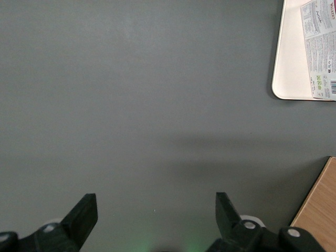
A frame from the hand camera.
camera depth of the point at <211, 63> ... 0.492m
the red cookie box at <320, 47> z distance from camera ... 0.473m
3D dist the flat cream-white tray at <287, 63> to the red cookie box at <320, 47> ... 0.077m
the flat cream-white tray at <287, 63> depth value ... 0.487m
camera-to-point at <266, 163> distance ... 0.555m
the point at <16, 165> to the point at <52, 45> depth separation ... 0.079m
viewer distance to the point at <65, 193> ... 0.585m
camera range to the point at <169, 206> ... 0.591m
